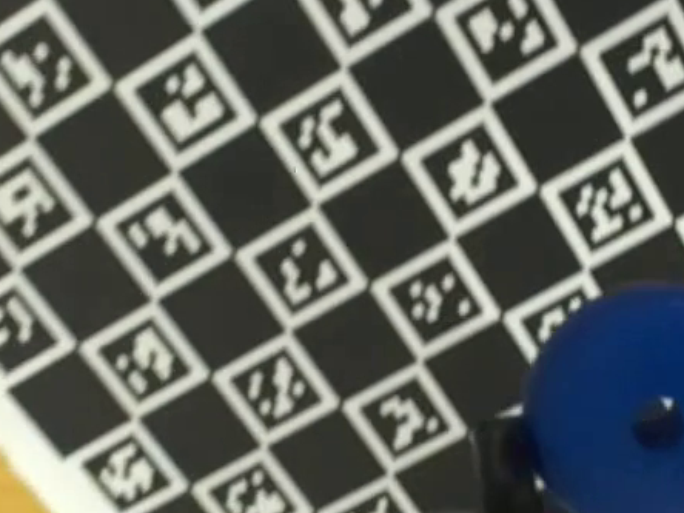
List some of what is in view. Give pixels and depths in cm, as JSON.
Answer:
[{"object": "blue disc", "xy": [657, 364], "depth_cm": 15.7}]

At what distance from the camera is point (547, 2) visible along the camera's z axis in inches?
8.44

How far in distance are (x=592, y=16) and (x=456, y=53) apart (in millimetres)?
27

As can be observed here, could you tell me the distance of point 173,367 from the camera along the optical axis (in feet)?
0.806

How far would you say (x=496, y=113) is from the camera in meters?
0.222

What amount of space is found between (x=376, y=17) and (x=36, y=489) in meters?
0.130

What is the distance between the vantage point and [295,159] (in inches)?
9.01

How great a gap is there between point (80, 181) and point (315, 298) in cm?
5.2

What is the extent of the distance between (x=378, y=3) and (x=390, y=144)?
0.027 metres

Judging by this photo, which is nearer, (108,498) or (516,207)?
(516,207)

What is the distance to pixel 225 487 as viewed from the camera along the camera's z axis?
254mm

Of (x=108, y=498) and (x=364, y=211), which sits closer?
(x=364, y=211)

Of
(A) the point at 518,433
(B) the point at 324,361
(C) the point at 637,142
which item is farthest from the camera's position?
(B) the point at 324,361

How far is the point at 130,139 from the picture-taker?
0.231m

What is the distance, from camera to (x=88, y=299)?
24.3 centimetres

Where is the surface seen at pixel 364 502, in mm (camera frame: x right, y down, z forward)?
(5, 56, 252)

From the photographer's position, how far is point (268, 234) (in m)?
0.234

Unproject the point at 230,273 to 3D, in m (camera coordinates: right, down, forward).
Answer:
(-0.023, 0.004, 0.238)
